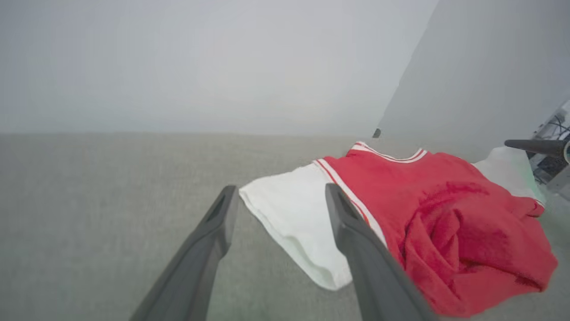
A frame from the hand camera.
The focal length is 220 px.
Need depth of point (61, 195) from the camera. Approximately 17.5 cm
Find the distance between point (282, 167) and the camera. Approximately 25.2 cm
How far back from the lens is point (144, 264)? Approximately 14.9 cm
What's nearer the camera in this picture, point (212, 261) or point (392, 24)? Point (212, 261)
